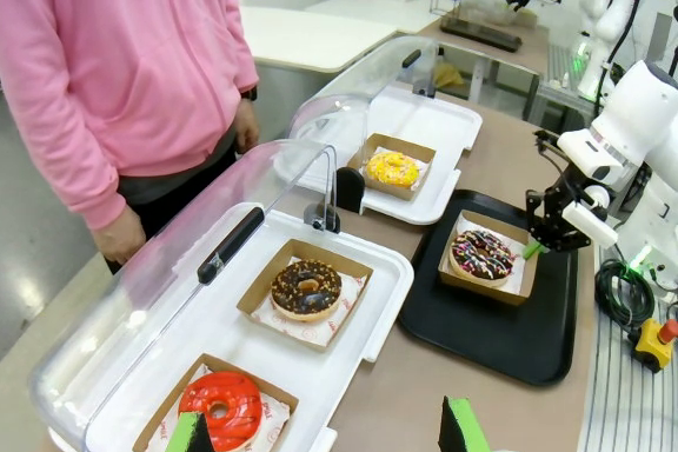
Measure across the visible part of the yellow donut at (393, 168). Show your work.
Actual size ≈ 9.0 cm
Edges: (369, 161), (418, 174)
Size in the image = √((418 − 369)² + (174 − 161)²) = 51 px
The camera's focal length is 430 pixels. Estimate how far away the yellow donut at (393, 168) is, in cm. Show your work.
Distance = focal length × actual size ÷ size in the image = 430 × 9.0 ÷ 51 = 75.9 cm
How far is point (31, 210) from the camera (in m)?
1.989
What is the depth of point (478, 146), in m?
0.837
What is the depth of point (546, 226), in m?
0.537
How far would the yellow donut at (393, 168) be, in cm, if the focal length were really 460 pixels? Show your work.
Distance = focal length × actual size ÷ size in the image = 460 × 9.0 ÷ 51 = 81.2 cm
